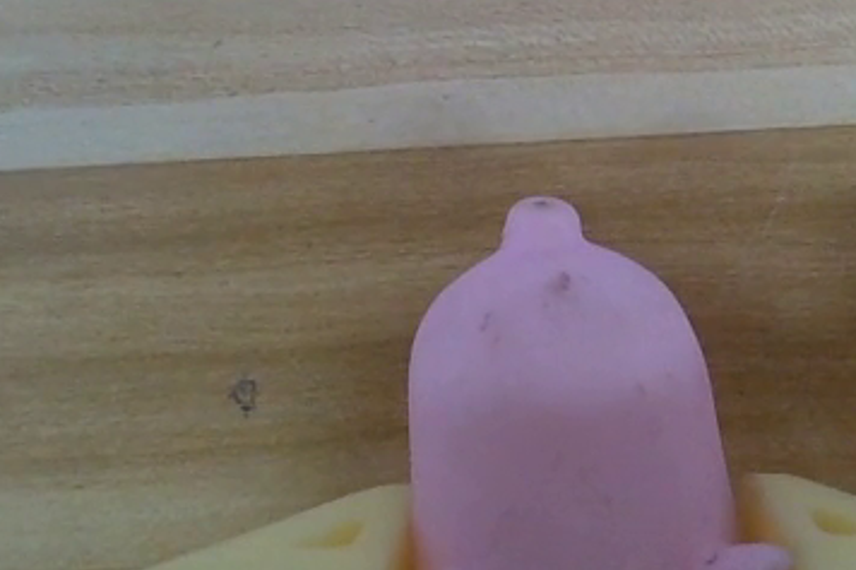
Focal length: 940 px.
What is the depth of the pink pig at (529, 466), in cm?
8.0
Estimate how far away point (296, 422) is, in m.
0.105
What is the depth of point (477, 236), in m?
0.115
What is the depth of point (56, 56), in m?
0.128
